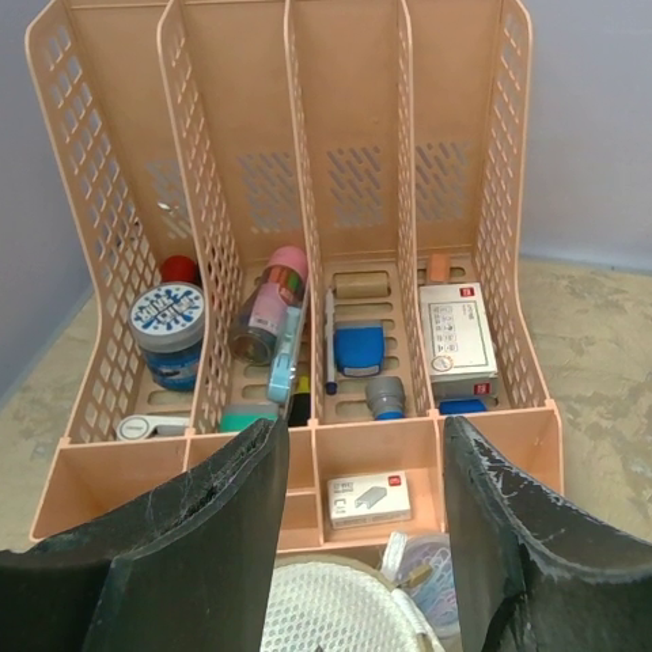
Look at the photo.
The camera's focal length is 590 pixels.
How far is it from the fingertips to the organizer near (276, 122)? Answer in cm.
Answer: Measured at the fingertips, my distance to the organizer near (276, 122) is 40.6 cm.
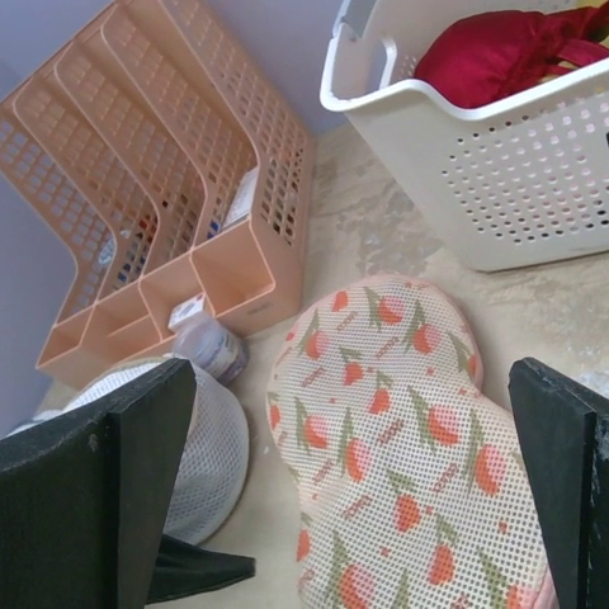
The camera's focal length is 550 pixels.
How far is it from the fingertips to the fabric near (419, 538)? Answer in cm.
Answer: Measured at the fingertips, my distance to the fabric near (419, 538) is 21.4 cm.
